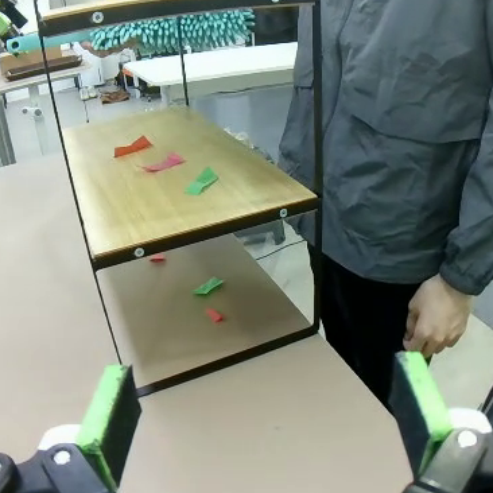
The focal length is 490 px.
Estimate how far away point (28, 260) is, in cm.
67.5
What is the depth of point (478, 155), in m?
0.467
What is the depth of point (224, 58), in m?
2.132
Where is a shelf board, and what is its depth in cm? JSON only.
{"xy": [134, 209], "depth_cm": 43.5}
